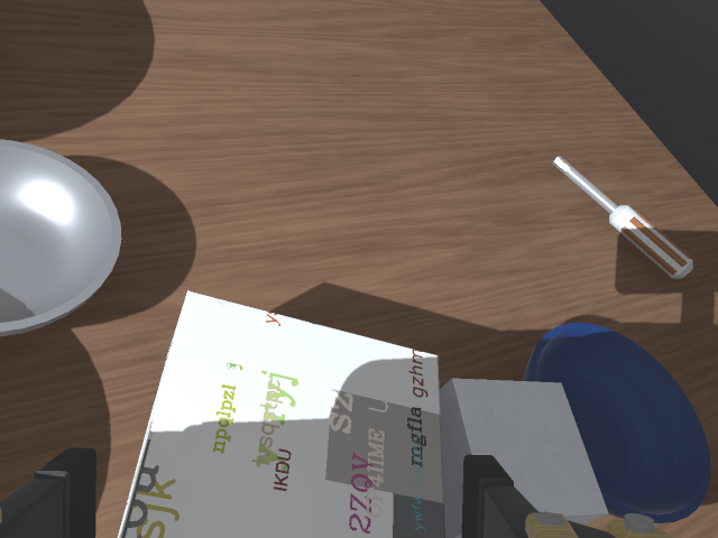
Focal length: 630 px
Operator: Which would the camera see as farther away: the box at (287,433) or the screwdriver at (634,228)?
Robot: Looks like the screwdriver.
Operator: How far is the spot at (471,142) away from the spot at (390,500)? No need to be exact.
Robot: Looks like 254 mm.
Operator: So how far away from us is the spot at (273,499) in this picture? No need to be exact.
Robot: 158 mm or so.
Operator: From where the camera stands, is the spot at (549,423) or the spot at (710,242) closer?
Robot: The spot at (549,423) is closer to the camera.
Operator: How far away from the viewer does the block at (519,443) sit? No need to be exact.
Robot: Approximately 205 mm.
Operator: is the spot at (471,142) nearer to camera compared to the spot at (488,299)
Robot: No
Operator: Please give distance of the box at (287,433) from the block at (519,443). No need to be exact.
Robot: Somewhere around 80 mm.
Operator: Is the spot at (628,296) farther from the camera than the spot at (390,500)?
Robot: Yes
